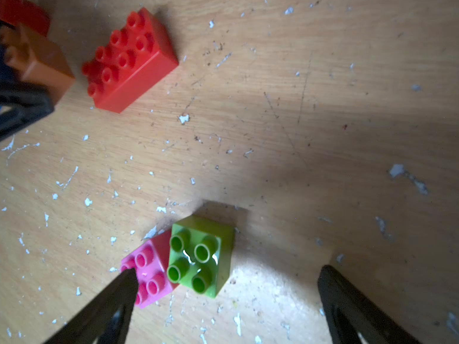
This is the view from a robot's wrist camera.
TCP correction for the green brick seen at <206, 237>: left: 0.01 m, up: 0.01 m
the small square pink plastic brick seen at <147, 259> from gripper fingertips: 0.05 m
